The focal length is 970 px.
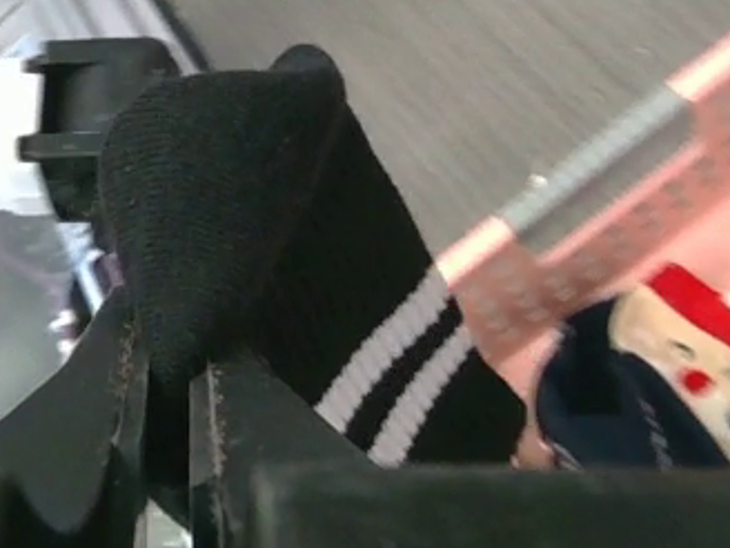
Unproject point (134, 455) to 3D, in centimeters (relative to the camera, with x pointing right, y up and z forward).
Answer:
(-2.0, -1.6, 8.4)

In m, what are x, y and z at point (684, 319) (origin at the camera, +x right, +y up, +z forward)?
(0.124, -0.017, 0.415)

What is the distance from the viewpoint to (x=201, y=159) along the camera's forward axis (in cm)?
12.1

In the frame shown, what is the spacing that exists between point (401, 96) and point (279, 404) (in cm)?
44.9

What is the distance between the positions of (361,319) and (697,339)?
0.296m

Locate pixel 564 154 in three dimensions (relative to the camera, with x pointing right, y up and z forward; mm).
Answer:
(93, 58, 482)

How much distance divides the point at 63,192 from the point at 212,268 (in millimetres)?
330

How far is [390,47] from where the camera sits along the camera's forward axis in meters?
0.547

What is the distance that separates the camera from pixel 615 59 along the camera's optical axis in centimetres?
48.9

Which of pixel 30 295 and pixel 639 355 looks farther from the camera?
pixel 30 295

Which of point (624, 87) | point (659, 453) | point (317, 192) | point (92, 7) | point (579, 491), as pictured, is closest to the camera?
point (579, 491)

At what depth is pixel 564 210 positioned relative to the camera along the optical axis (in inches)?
15.27

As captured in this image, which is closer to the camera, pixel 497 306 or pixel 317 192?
pixel 317 192

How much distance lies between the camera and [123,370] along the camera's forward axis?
0.105 metres

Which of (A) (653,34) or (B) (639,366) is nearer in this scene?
(B) (639,366)

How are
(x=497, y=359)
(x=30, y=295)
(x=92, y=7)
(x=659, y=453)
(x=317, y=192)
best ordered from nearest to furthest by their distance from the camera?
1. (x=317, y=192)
2. (x=659, y=453)
3. (x=497, y=359)
4. (x=30, y=295)
5. (x=92, y=7)

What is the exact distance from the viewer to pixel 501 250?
0.388 metres

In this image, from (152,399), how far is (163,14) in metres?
0.574

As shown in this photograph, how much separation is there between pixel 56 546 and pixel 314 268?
9.3 centimetres

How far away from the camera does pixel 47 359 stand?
0.564 metres

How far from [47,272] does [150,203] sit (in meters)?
0.501

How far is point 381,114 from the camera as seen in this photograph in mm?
533

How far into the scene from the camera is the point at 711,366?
406mm
